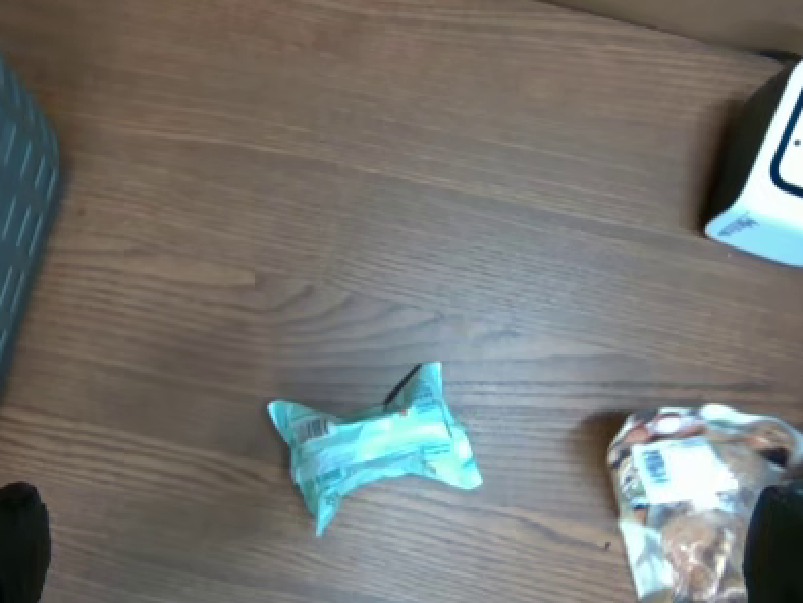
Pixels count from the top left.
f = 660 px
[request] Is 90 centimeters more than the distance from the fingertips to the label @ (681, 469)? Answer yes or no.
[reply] Yes.
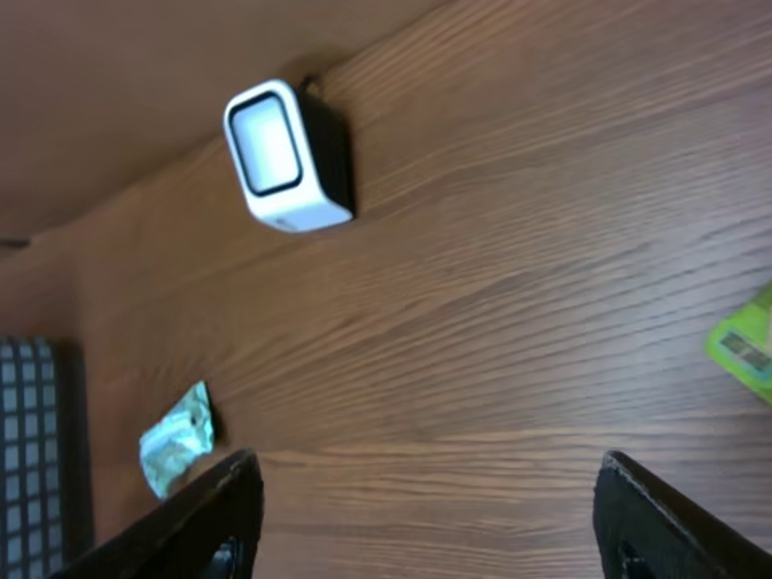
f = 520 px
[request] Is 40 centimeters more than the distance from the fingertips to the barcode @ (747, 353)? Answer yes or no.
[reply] Yes.
